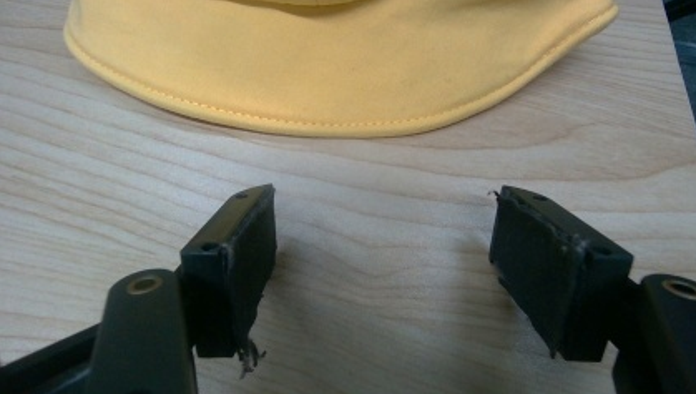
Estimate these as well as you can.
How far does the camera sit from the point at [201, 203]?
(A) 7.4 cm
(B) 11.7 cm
B
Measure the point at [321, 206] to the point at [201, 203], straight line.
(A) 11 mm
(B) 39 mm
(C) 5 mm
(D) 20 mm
B
